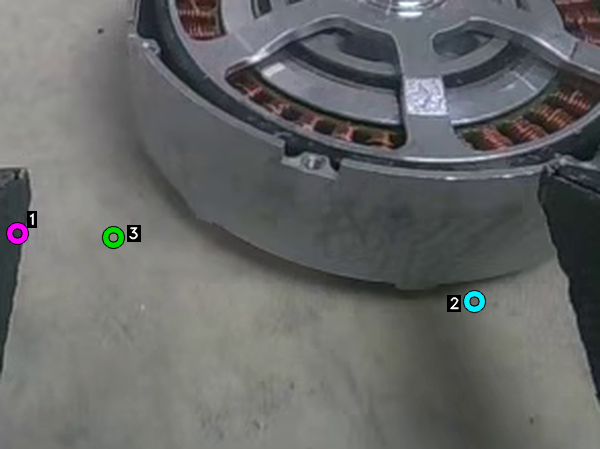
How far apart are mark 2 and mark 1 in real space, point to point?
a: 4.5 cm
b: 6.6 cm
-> b
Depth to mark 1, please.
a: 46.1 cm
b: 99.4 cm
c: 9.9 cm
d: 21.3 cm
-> c
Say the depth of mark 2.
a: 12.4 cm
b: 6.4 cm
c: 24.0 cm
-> a
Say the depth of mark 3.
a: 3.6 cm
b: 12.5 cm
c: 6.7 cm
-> b
